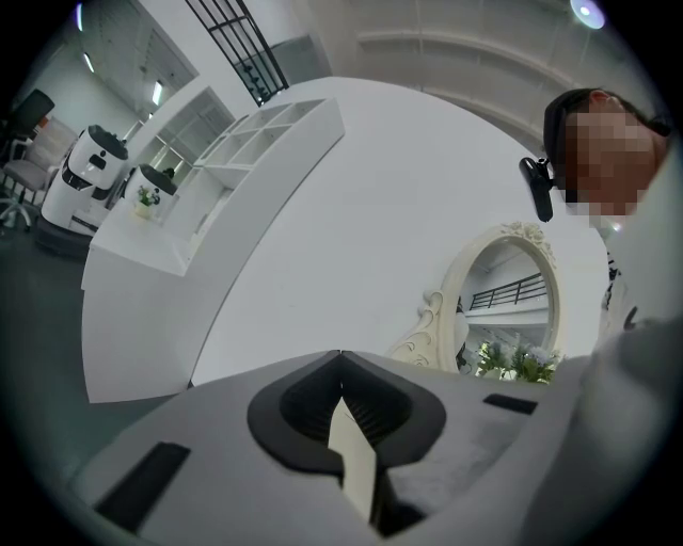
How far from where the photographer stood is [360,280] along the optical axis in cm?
55.5

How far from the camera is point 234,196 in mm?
524

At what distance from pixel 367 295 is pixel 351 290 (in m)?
0.058

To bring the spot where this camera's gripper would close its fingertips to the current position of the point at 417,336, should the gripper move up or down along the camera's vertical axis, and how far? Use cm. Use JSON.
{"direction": "down", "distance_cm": 13.3}

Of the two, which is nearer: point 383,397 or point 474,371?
point 383,397

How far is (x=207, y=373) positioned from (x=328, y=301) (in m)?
0.768

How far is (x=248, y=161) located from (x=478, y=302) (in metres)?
1.233

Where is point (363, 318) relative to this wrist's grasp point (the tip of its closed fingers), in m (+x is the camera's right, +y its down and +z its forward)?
(0.064, 0.096, 0.406)

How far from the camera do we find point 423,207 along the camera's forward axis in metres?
0.572

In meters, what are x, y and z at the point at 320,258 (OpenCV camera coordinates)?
(-0.081, -0.056, 0.617)

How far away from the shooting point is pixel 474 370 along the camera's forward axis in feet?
1.222

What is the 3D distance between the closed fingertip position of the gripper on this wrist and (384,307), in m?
0.425

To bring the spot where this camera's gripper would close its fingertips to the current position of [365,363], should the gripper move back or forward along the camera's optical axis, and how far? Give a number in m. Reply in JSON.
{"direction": "back", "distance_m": 0.023}

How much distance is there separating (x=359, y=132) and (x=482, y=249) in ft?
3.091

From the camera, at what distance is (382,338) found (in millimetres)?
483

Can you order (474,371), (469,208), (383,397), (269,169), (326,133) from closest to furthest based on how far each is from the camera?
(383,397) → (474,371) → (469,208) → (269,169) → (326,133)

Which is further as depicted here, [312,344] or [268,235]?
[268,235]

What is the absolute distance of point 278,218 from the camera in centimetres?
74.1

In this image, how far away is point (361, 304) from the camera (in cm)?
53.1

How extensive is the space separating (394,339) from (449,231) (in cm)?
43.3

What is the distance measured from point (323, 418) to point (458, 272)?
20.88 inches

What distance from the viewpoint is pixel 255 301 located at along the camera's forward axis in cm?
64.1

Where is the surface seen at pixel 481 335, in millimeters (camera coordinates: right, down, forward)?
(449, 200, 401)

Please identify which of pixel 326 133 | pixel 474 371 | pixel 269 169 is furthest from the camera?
pixel 326 133

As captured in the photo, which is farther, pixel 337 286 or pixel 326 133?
pixel 326 133

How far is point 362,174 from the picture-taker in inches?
27.23

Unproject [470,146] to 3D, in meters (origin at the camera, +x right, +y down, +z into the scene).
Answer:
(0.705, -0.696, 0.605)
